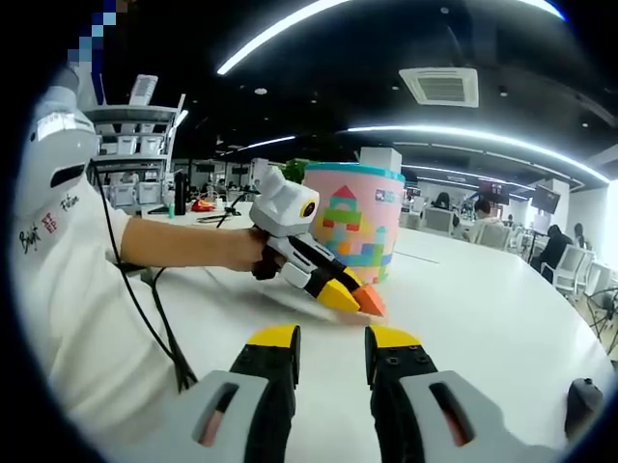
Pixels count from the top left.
1. Give me the depth of the surface at 445,136. A rough figure will do.
365 centimetres
2. distance camera the surface at 469,126
A rough figure will do.
263 centimetres
3. Is the surface at 239,144 out past 980 centimetres from the camera? Yes or no?
No
4. the depth at the surface at 323,267? A rough figure will do.
28 centimetres
5. Distance from the surface at 445,136 to the surface at 229,251? A rough figure will do.
503 centimetres
6. Could you estimate how far the surface at 320,321 is from the camera? A rough figure will do.
23 centimetres
7. Does the surface at 359,320 sit beyond the 20 centimetres mark from the camera? Yes or no?
Yes
8. Give me the range from the camera to the surface at 229,251. A rough figure will do.
26 centimetres
